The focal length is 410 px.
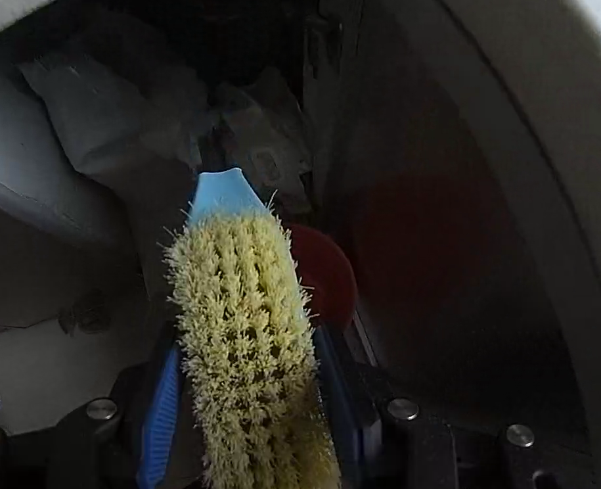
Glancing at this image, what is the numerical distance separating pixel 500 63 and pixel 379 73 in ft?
0.461

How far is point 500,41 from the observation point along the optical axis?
0.121m

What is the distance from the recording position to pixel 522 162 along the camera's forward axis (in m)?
0.143

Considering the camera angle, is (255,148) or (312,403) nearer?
(312,403)

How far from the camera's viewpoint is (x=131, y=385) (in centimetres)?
8.0

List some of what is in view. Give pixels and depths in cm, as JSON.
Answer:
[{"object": "scrub brush", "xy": [249, 361], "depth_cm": 10.1}]

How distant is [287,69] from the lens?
1.664ft

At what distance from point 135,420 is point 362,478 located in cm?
4.5

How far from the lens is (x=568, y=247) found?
13.0 centimetres

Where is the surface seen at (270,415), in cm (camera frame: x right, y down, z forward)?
(-0.7, 4.4, 9.7)

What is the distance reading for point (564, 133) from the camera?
4.30 inches

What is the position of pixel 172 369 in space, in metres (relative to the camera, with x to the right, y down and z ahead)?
(-0.031, 0.031, 0.092)

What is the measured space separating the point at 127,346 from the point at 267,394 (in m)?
0.824

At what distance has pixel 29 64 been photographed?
0.355 meters

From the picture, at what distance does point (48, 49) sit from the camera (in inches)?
14.25

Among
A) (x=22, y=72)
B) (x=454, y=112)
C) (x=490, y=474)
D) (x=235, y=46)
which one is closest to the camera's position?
(x=490, y=474)

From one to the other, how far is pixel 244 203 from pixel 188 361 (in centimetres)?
5.6

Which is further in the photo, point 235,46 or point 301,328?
point 235,46
